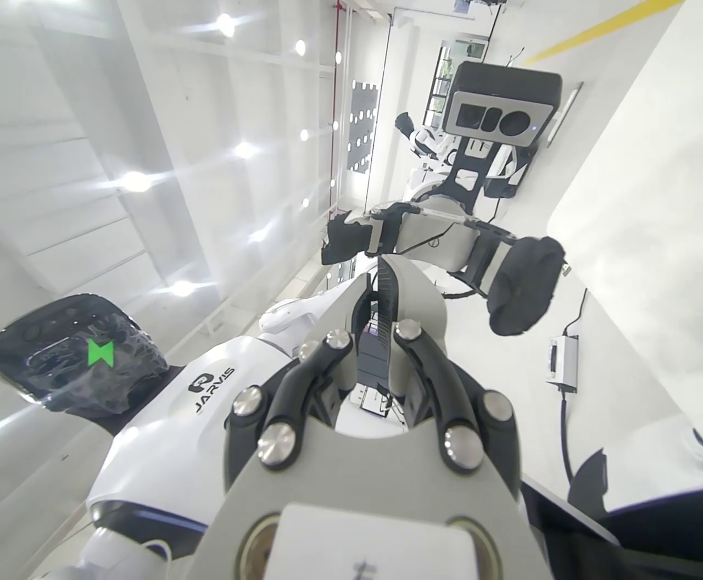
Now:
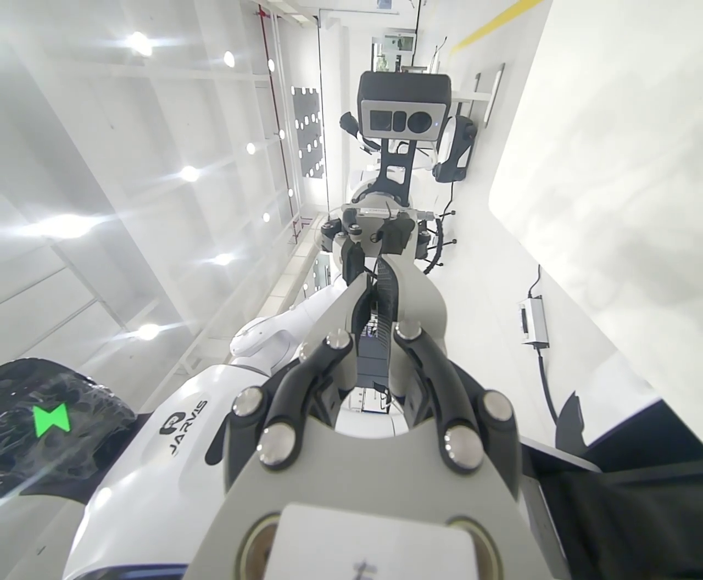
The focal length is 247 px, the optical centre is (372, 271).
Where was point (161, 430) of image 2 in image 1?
[190, 387]
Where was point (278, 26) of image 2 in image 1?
[351, 20]
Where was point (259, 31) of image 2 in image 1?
[333, 23]
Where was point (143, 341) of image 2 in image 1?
[177, 296]
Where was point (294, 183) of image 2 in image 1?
[337, 174]
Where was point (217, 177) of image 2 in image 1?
[269, 157]
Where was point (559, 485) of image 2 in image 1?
[566, 548]
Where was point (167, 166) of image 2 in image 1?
[227, 141]
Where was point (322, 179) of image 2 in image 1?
[365, 175]
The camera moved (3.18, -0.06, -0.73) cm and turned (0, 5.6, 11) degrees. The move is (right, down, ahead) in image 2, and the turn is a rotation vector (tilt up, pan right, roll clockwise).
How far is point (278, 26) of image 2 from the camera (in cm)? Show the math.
In image 1: (351, 20)
Lens distortion: small
Without the rotation = (351, 20) rotated by (0, -5.6, -11) degrees = (278, 25)
Parallax in y = 25 − 26 = -1 px, too small to triangulate
Depth by eye ≈ 653.6 cm
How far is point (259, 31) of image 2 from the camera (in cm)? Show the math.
In image 1: (333, 23)
Lens distortion: small
Without the rotation = (333, 23) rotated by (0, -5.6, -11) degrees = (259, 30)
Parallax in y = 30 − 31 = -1 px, too small to triangulate
Depth by eye ≈ 649.1 cm
